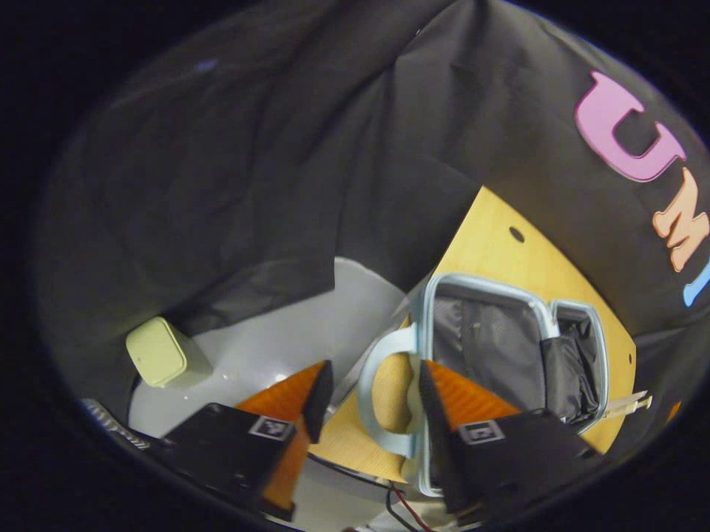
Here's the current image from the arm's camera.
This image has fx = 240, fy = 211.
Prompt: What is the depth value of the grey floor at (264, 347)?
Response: about 30.9 inches

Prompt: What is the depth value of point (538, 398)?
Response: about 7.0 inches

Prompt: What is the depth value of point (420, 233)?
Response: about 29.0 inches

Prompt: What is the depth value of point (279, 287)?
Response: about 32.2 inches

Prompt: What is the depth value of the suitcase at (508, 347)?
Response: about 9.0 inches

